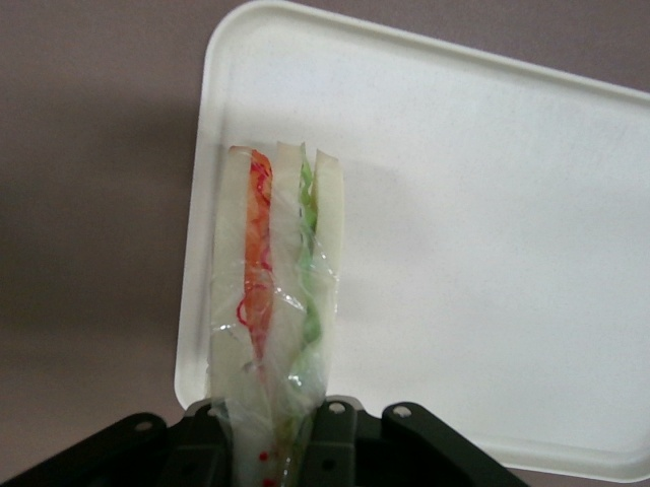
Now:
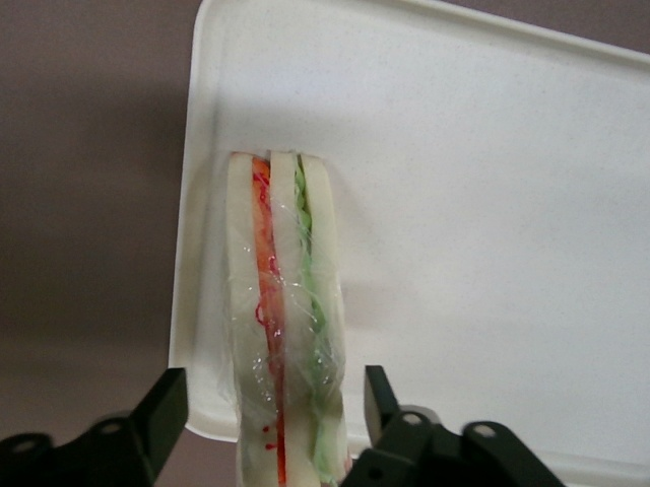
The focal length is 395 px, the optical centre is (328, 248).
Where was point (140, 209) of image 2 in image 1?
[153, 214]
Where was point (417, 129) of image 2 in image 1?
[402, 144]
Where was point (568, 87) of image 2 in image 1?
[534, 108]
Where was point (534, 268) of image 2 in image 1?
[509, 268]
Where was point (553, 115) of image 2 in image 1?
[521, 132]
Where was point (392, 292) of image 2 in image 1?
[380, 290]
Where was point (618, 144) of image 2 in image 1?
[579, 158]
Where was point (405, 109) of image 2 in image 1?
[391, 126]
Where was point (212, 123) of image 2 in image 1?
[219, 138]
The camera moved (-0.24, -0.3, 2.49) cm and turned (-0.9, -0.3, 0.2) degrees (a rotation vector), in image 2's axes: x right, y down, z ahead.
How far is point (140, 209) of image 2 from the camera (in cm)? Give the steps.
In image 1: (153, 214)
Lens distortion: small
With the camera's turn undone = (153, 214) rotated by (0.9, 0.3, -0.2) degrees = (155, 208)
Parallax in x = 155 - 140 = 15 px
Pixels from centre = 155 - 328 = -173 px
Depth = (focal length * move right - pixels from centre * move ahead) / parallax = (395 * (-0.24) - (-173) * 2.49) / 15 = (-94.8 - (-430.77)) / 15 = 335.97 / 15 = 22.4 cm
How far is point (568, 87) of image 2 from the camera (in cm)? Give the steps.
In image 1: (534, 108)
Lens distortion: small
With the camera's turn undone = (534, 108) rotated by (0.9, 0.3, -0.2) degrees = (537, 100)
Parallax in x = 537 - 568 = -31 px
Pixels from centre = 537 - 328 = 209 px
Depth = (focal length * move right - pixels from centre * move ahead) / parallax = (395 * (-0.24) - 209 * 2.49) / (-31) = (-94.8 - 520.41) / (-31) = -615.21 / (-31) = 19.8 cm
